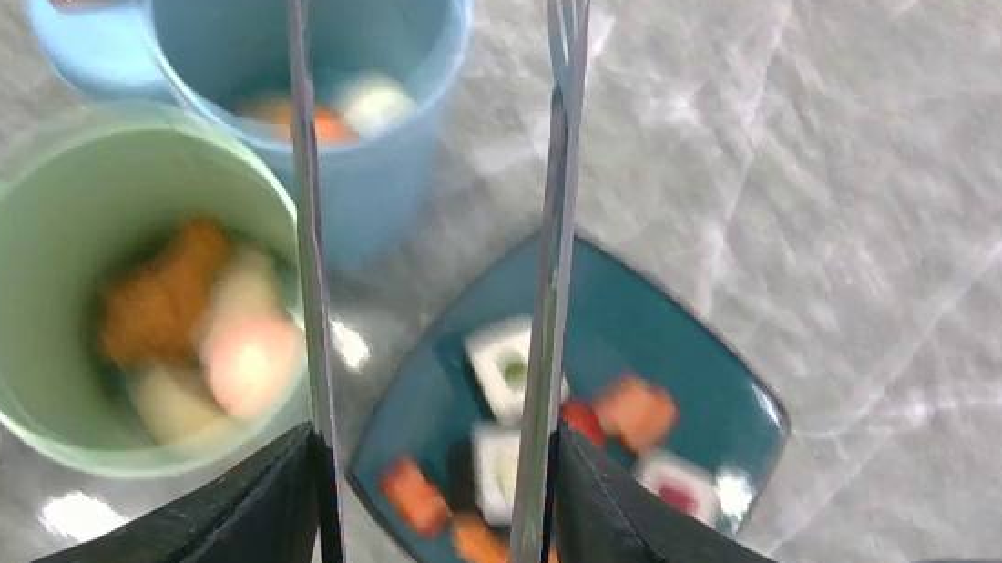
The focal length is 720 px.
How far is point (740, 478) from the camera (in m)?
0.37
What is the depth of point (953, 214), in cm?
42.9
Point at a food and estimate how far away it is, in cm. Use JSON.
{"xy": [416, 498], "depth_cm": 32.8}
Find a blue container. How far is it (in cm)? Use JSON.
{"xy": [201, 42], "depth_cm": 27.0}
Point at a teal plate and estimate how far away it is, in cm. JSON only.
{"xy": [625, 325], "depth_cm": 37.2}
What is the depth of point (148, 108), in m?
0.36
